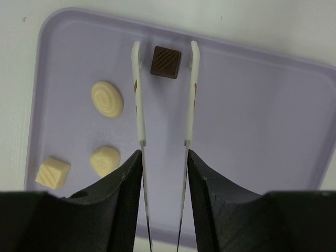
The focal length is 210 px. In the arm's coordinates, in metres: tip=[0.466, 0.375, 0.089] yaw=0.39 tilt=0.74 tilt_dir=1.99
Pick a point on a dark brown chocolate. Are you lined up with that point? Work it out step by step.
Dark brown chocolate: at (166, 62)
Going straight down, the gripper lands at: (166, 137)
Offset right in the image: about 0.000 m
Offset up in the image: about 0.074 m
Image right, in the arm's axes = (cos(yaw), sin(yaw)) = (cos(0.39), sin(0.39)) = (0.925, 0.380)
Image up, in the arm's axes = (-sin(yaw), cos(yaw)) = (-0.380, 0.925)
Move = offset right * image right + offset up * image up = 0.000 * (0.925, 0.380) + 0.074 * (-0.380, 0.925) = (-0.028, 0.068) m
Goal = tip + move = (0.466, 0.375) + (-0.028, 0.068) = (0.438, 0.443) m
Length of the move = sqrt((-0.028)^2 + 0.068^2) = 0.074 m
Lined up (within 0.02 m)? 0.074 >= 0.02, so no
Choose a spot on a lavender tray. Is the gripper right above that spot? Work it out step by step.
Lavender tray: at (252, 116)
Going straight down, the gripper lands at: (166, 137)
Offset right in the image: about 0.088 m
Offset up in the image: about 0.023 m
Image right, in the arm's axes = (cos(yaw), sin(yaw)) = (cos(0.39), sin(0.39)) = (0.925, 0.380)
Image up, in the arm's axes = (-sin(yaw), cos(yaw)) = (-0.380, 0.925)
Move = offset right * image right + offset up * image up = 0.088 * (0.925, 0.380) + 0.023 * (-0.380, 0.925) = (0.073, 0.055) m
Goal = tip + move = (0.466, 0.375) + (0.073, 0.055) = (0.539, 0.430) m
Length of the move = sqrt(0.073^2 + 0.055^2) = 0.091 m
Lined up (within 0.02 m)? 0.091 >= 0.02, so no
